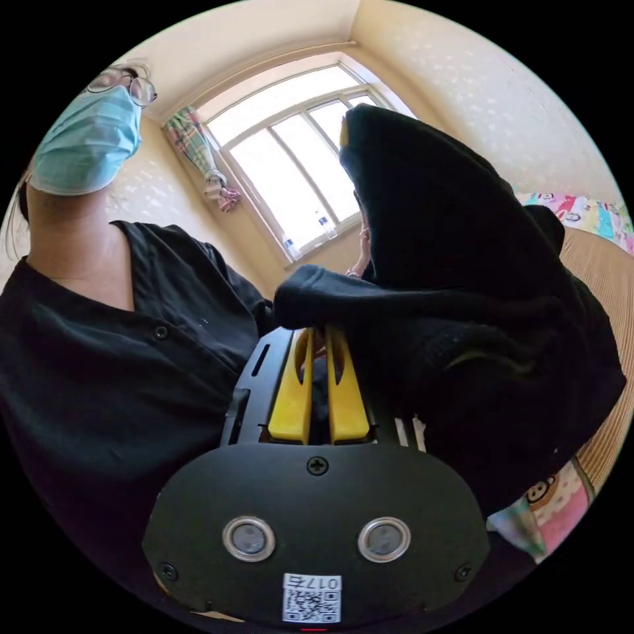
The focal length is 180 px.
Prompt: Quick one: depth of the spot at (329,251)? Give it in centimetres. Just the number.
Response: 185.3

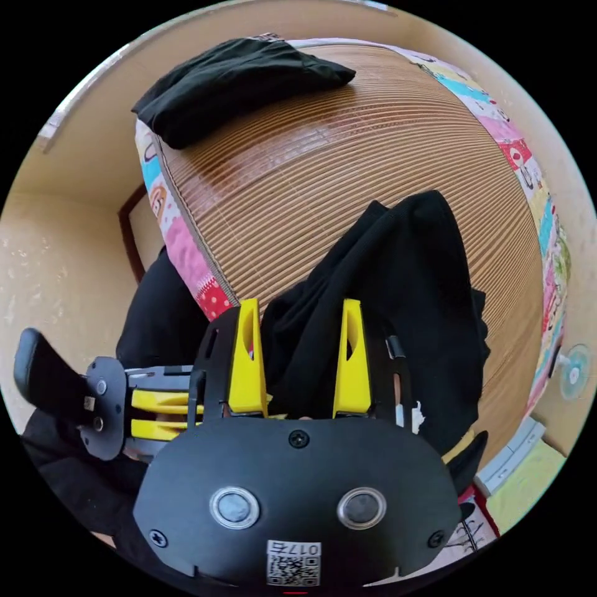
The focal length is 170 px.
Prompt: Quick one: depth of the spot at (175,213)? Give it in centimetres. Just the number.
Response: 24.3

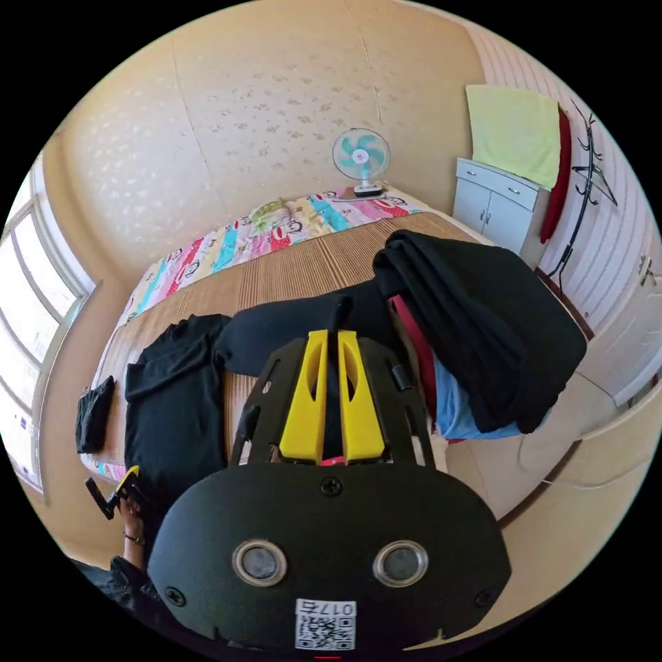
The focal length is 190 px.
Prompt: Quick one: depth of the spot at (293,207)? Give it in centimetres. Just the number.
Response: 138.9

